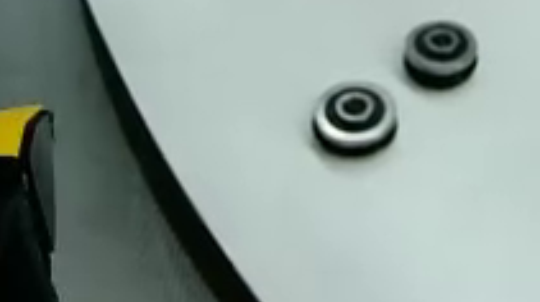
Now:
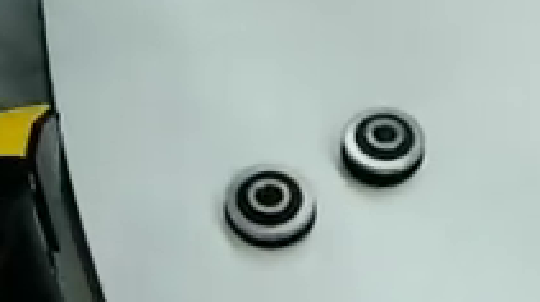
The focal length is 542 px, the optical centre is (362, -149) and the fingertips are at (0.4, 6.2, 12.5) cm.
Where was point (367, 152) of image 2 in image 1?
[429, 57]
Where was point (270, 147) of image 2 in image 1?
[337, 73]
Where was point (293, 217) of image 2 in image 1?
[378, 123]
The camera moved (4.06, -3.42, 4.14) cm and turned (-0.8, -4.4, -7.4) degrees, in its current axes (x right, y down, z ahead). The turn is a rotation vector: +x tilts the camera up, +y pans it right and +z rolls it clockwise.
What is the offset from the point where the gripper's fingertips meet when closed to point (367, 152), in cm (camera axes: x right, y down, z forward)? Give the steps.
Same point in image 1: (429, 57)
Lens distortion: too large to triangulate
Depth ≈ 24.0 cm
Right of the camera ≈ 0.2 cm
Down from the camera ≈ 15.0 cm
Offset = (right, down, depth) − fingertips = (0.2, 15.0, 24.0) − (0.4, 6.2, 12.5) = (-0.2, 8.8, 11.5) cm
If I closed now, would that point be between the fingertips? no
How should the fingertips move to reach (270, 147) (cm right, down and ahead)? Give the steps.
Same point in image 1: (337, 73)
Lens distortion: too large to triangulate
Depth ≈ 25.6 cm
Right of the camera ≈ -4.9 cm
Down from the camera ≈ 15.8 cm
Offset = (right, down, depth) − fingertips = (-4.9, 15.8, 25.6) − (0.4, 6.2, 12.5) = (-5.3, 9.6, 13.1) cm
If I closed now, would that point be between the fingertips? no
